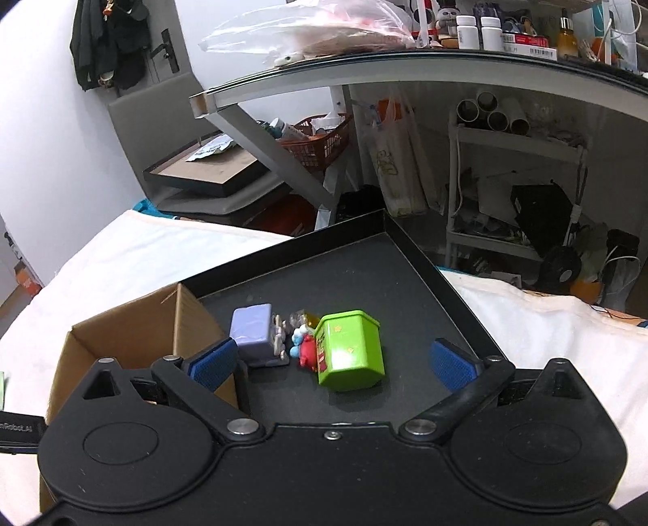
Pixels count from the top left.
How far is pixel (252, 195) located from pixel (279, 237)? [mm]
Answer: ~263 mm.
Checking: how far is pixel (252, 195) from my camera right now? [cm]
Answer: ~61.7 cm.
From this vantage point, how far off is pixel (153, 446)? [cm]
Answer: ~4.4 cm.
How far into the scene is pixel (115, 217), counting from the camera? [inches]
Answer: ~52.6 in.
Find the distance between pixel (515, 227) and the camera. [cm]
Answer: ~59.2 cm.
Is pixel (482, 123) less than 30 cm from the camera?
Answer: No.
